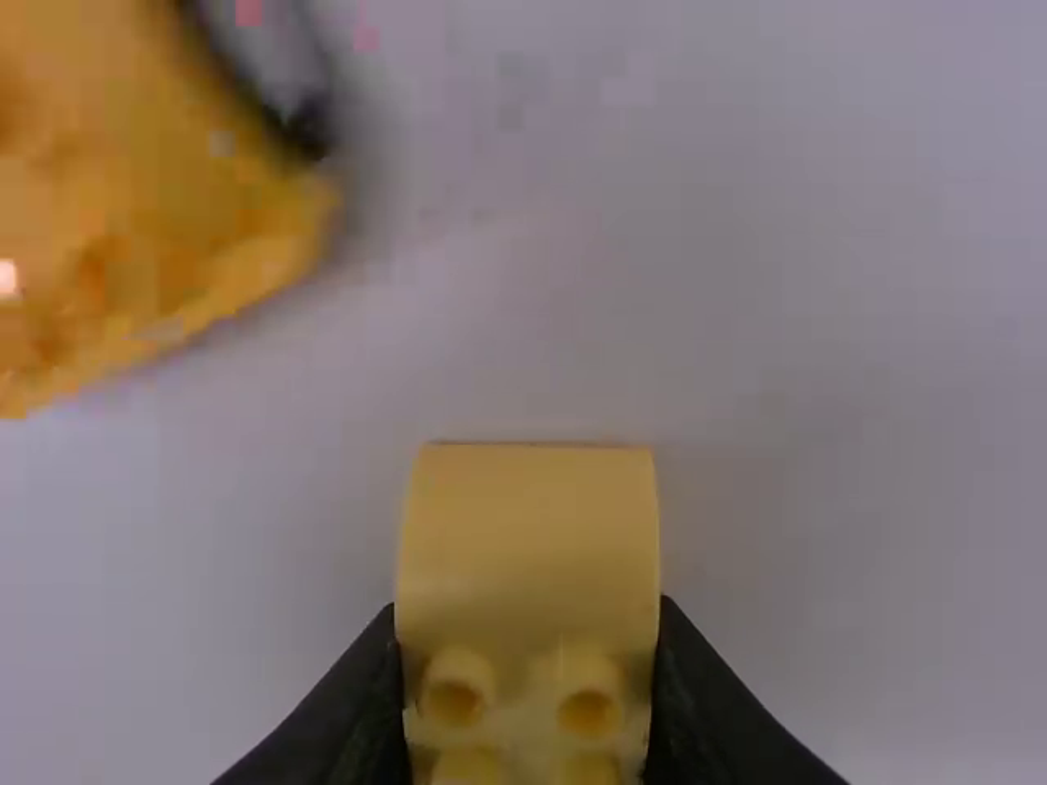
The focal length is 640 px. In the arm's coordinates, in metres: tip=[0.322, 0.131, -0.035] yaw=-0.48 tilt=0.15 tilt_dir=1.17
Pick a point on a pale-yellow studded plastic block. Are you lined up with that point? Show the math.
Pale-yellow studded plastic block: pixel (527, 524)
Going straight down, the gripper lands at: (530, 635)
Offset right in the picture ~ 0.001 m
Offset up in the picture ~ 0.023 m
Picture right, in the arm's axes = (cos(yaw), sin(yaw)) = (cos(-0.48), sin(-0.48)) = (0.887, -0.462)
Picture up, in the arm's axes = (-sin(yaw), cos(yaw)) = (0.462, 0.887)
Move = offset right * picture right + offset up * picture up = 0.001 * (0.887, -0.462) + 0.023 * (0.462, 0.887) = (0.012, 0.020) m
Target = tip + move = (0.322, 0.131) + (0.012, 0.020) = (0.334, 0.151) m
Length of the move = sqrt(0.012**2 + 0.020**2) = 0.023 m
Lined up (within 0.02 m)? 0.023 >= 0.02, so no
